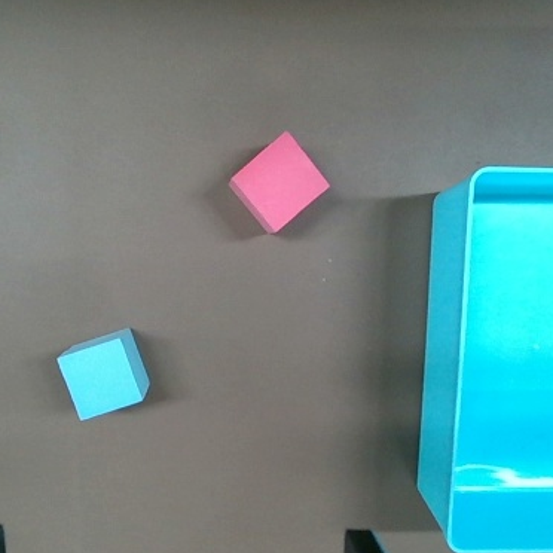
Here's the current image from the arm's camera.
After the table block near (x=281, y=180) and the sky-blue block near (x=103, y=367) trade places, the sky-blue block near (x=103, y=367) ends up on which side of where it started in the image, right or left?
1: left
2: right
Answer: 2: right
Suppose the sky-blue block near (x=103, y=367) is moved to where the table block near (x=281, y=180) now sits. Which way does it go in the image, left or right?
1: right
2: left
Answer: 1: right
